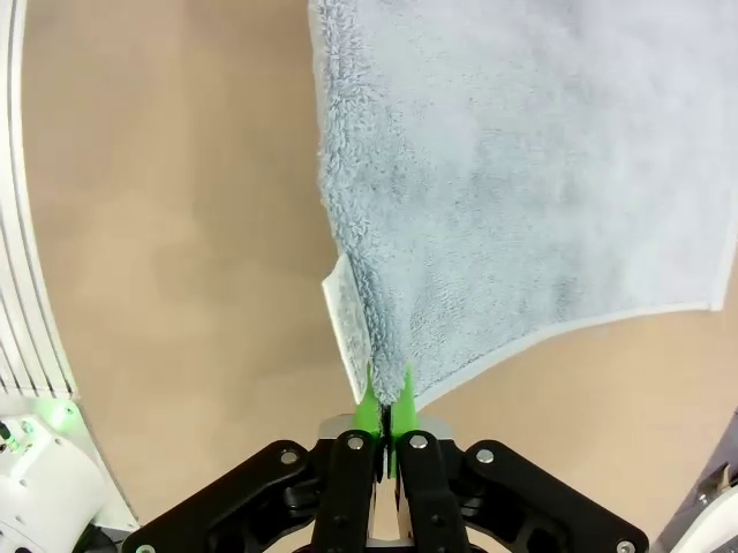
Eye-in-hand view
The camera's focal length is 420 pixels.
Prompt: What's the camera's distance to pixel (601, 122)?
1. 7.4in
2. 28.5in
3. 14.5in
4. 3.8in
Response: 1

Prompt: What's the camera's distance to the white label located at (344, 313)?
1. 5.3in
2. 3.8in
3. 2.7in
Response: 1

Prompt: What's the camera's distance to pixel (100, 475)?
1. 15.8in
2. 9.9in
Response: 1

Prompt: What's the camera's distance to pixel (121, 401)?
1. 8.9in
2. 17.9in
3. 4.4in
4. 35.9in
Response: 1

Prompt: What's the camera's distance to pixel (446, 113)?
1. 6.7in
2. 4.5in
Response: 1

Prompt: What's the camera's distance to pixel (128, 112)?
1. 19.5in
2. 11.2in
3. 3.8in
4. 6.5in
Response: 4

